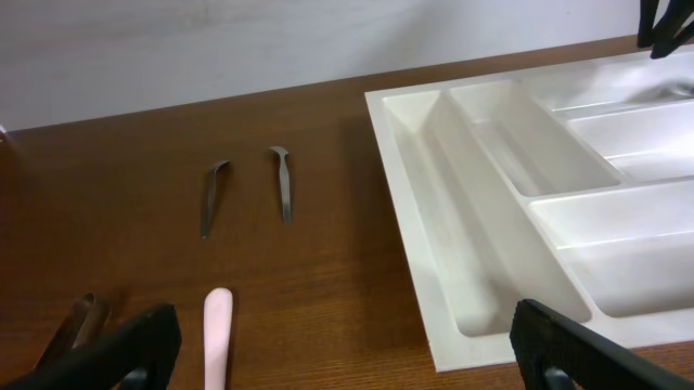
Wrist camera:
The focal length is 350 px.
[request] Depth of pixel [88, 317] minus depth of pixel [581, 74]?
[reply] -142 millimetres
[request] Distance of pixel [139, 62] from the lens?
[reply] 540 millimetres
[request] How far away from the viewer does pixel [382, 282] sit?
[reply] 279 millimetres
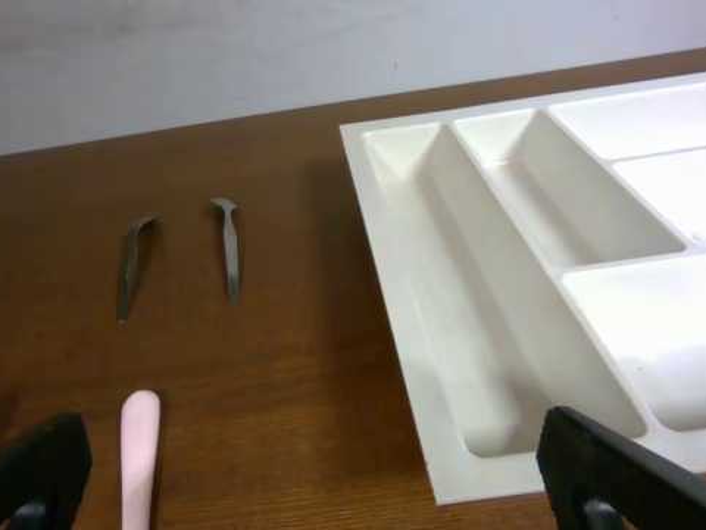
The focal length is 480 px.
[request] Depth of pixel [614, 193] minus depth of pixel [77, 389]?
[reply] 44 millimetres
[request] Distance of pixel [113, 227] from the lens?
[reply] 418 millimetres
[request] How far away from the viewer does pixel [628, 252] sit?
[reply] 317 millimetres
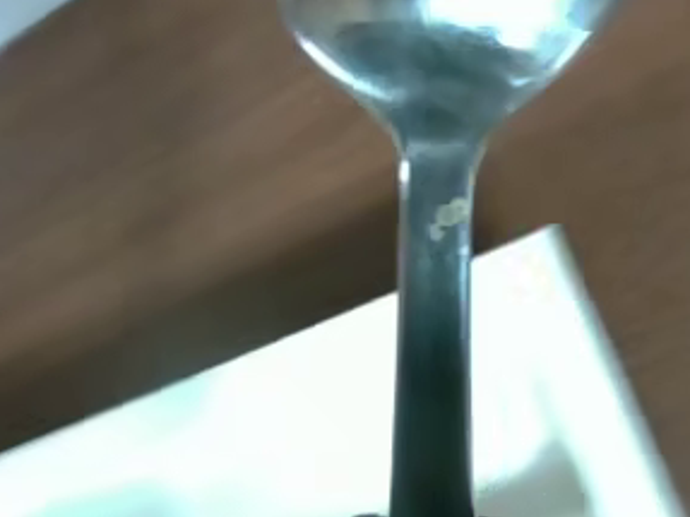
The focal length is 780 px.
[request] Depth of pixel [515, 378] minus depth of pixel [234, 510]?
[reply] -61 millimetres
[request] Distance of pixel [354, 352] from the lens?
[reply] 271 millimetres
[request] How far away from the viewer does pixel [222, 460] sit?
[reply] 355 millimetres
